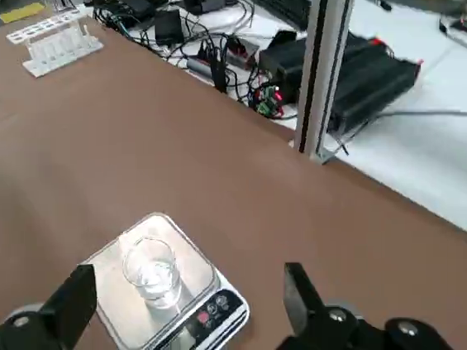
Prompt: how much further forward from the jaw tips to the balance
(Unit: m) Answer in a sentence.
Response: In the pointing direction, the distance still to close between the jaws and the balance is 0.220 m.

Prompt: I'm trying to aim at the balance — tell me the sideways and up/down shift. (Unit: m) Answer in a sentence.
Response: The sideways and vertical offset from the gripper's axis to the balance is 0.049 m to the left and 0.151 m down.

